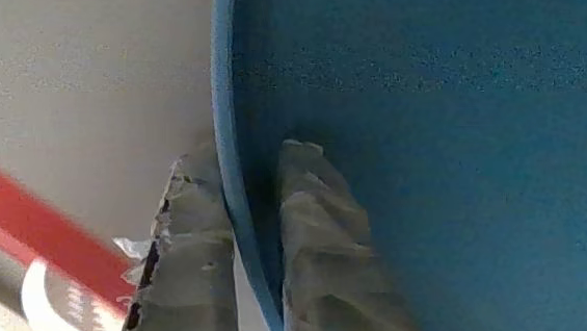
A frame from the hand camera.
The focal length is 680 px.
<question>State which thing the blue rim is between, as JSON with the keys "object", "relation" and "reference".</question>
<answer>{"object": "blue rim", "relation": "between", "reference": "the two gripper fingers"}</answer>
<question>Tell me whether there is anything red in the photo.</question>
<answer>Yes, there is a red bar-like object at the lower left.</answer>
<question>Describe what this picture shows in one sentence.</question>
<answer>A close-up view of two gripper fingers wrapped in worn, translucent tape on either side of the edge of a large blue object, with a greyish surface, a red bar and part of a white object to the left.</answer>
<question>please estimate depth for the point at column 545, row 138
Use centimeters.</question>
<answer>The point at column 545, row 138 sits about 19.6 centimeters away.</answer>
<question>Which is more close to camera, point column 548, row 252 or point column 269, row 44?</question>
<answer>Point column 269, row 44 is the nearer one.</answer>
